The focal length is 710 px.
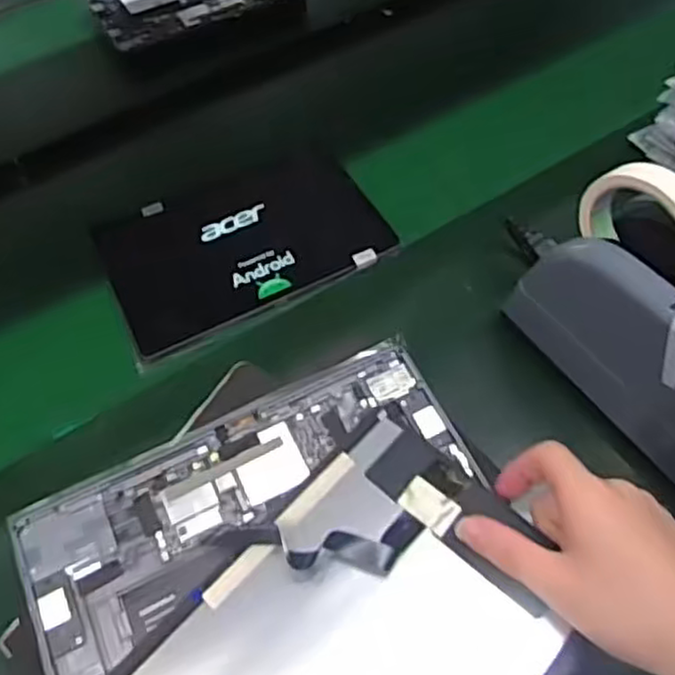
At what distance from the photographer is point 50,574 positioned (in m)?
0.397

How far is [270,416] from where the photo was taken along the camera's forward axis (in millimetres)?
447

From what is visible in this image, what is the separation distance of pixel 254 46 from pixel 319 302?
403mm

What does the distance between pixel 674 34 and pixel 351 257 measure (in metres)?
0.373

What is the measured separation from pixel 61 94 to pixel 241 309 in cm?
38.3

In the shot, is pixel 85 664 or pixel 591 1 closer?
pixel 85 664

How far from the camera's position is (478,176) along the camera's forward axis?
2.380 ft

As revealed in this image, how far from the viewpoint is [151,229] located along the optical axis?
0.669 meters

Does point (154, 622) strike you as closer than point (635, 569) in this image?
No

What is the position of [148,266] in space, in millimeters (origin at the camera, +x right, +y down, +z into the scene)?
(-177, -68, 646)

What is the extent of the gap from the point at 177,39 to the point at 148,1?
0.098 meters

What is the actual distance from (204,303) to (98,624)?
29.6 centimetres

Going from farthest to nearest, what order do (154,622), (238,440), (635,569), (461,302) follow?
1. (461,302)
2. (238,440)
3. (154,622)
4. (635,569)

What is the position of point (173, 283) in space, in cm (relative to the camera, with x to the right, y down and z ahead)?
(-15.0, -5.1, 63.6)

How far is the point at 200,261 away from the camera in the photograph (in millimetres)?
650

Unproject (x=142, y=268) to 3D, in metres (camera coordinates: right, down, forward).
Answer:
(-0.181, -0.066, 0.645)

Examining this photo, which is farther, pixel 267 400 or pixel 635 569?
pixel 267 400

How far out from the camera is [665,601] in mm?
344

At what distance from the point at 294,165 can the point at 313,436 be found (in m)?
0.344

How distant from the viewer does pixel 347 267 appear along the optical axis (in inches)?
25.33

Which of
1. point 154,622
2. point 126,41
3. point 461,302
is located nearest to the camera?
point 154,622

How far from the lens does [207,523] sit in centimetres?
41.6

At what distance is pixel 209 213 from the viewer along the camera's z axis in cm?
68.0
